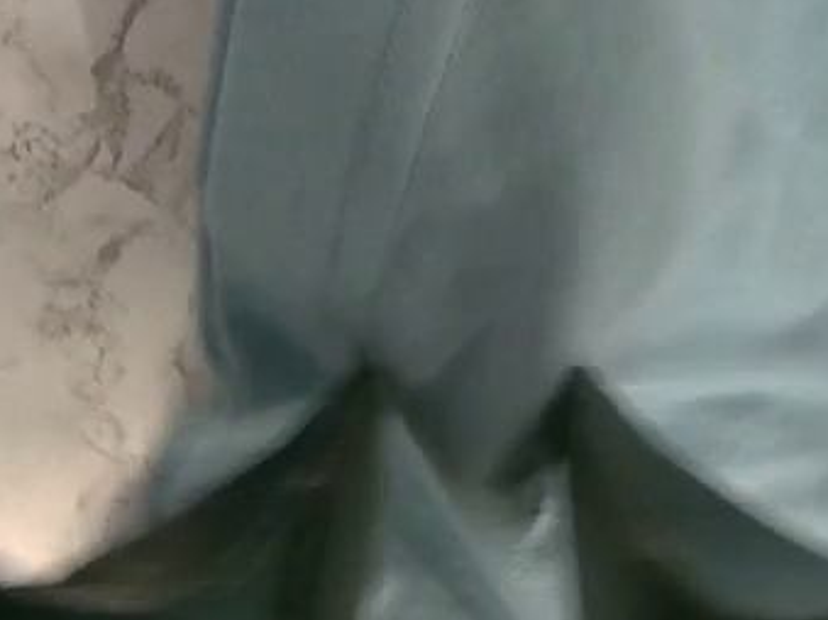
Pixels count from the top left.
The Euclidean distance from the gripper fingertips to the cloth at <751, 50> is 2.8 in.
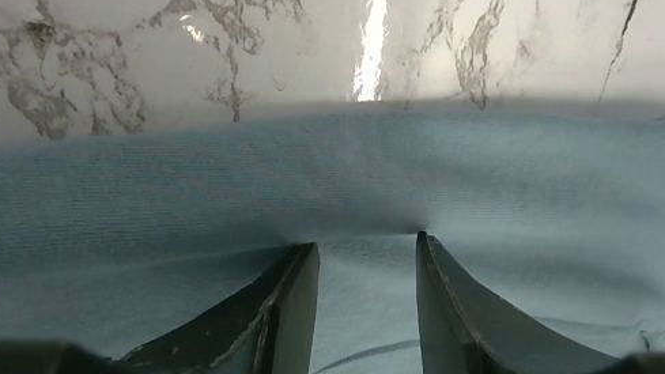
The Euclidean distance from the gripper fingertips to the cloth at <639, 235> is 6.7 in.
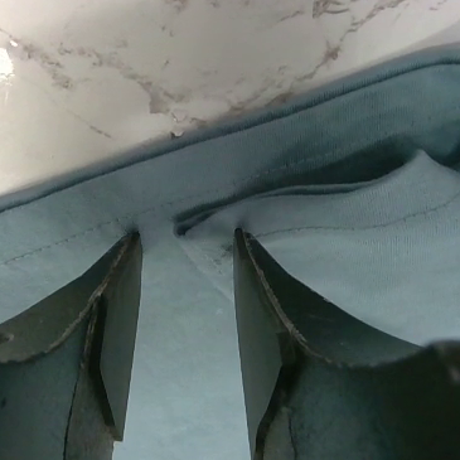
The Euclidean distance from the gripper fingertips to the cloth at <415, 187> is 2.6 in.
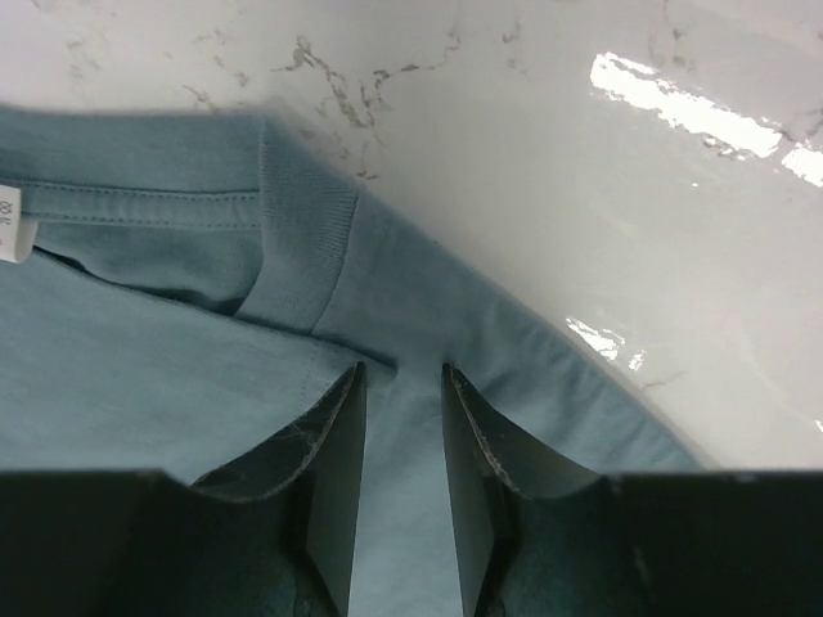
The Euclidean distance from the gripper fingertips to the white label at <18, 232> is 4.4 in.
